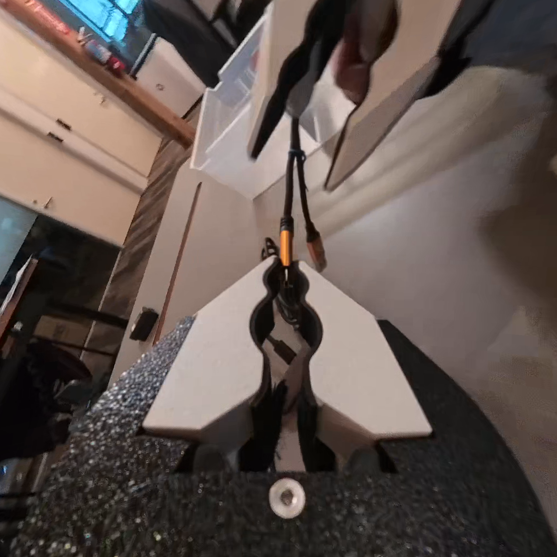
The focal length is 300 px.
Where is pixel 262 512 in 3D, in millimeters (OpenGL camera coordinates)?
(-3, -38, -46)

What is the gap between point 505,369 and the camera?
168 millimetres

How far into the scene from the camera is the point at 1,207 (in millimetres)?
3277

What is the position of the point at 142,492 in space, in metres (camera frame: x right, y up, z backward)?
(-0.023, -0.036, -0.049)

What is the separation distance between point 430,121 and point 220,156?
244 millimetres

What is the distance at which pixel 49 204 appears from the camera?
357.1 cm

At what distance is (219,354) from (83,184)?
4.736m

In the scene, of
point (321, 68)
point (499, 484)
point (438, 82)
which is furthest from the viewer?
point (321, 68)

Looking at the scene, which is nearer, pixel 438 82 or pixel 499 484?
pixel 499 484

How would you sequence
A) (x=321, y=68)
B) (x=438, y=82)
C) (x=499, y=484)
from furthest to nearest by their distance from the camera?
(x=321, y=68) → (x=438, y=82) → (x=499, y=484)

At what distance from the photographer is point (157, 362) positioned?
7.9 cm

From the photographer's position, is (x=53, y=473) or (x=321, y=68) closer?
(x=53, y=473)

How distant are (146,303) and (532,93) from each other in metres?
0.635

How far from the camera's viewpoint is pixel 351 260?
283 mm

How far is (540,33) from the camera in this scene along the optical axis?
0.561 feet

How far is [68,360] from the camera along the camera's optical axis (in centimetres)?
173.0

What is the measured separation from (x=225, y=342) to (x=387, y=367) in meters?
0.045

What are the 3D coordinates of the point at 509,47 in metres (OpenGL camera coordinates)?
(0.135, 0.134, -0.179)

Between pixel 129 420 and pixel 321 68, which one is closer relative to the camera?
pixel 129 420

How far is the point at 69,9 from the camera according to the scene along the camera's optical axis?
13.944ft

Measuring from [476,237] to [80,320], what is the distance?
4.276m

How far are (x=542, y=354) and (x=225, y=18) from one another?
2159 mm

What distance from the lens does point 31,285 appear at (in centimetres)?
145.9
